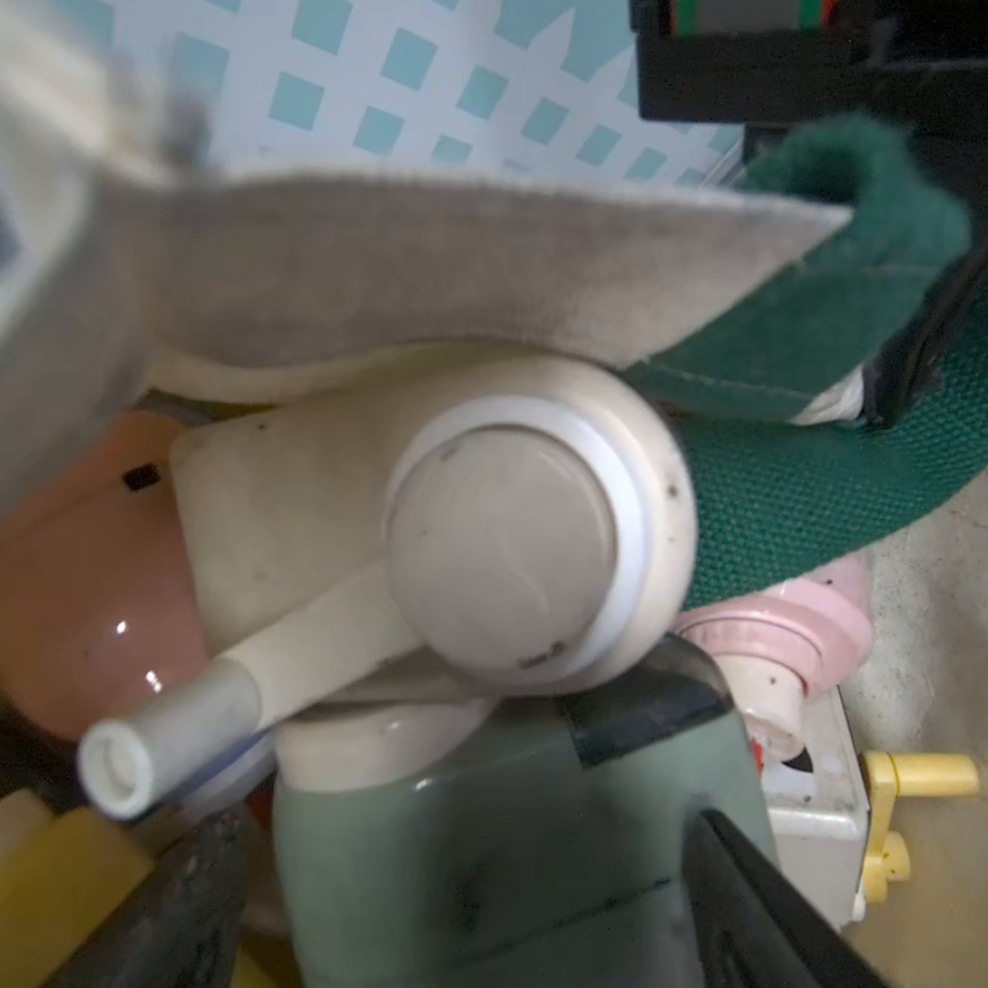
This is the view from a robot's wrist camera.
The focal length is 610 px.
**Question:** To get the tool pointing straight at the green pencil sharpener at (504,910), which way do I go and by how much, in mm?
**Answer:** right: 6 millimeters / down: 7 millimeters

